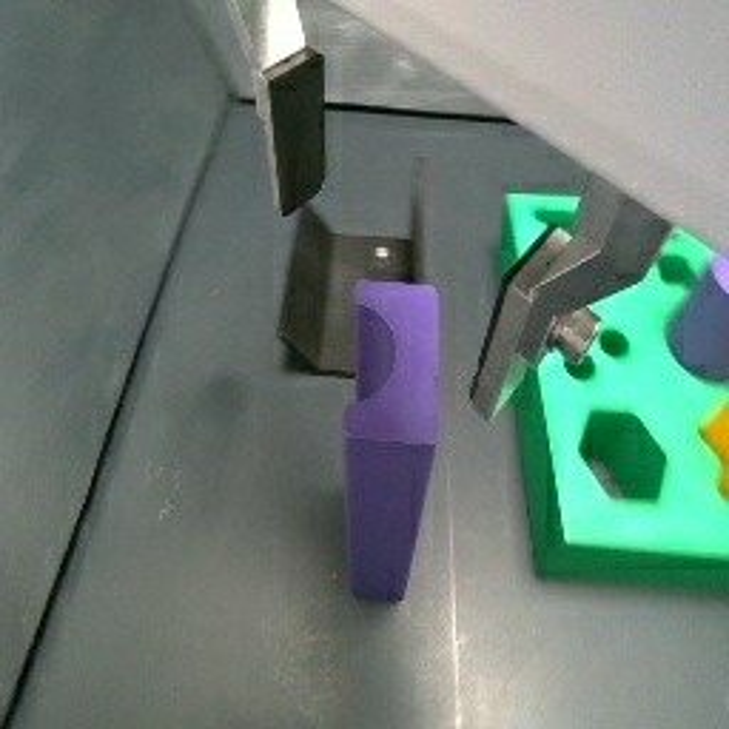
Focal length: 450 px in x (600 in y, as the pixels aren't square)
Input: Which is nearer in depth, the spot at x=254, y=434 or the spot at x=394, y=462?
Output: The spot at x=394, y=462.
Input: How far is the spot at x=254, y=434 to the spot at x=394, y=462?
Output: Approximately 18.6 cm.
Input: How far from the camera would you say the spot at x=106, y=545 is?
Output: Approximately 29.3 cm.
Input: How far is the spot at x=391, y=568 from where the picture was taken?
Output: Approximately 24.1 cm.
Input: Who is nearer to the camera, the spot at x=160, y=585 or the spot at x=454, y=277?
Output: The spot at x=160, y=585.
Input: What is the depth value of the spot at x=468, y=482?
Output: Approximately 31.4 cm.
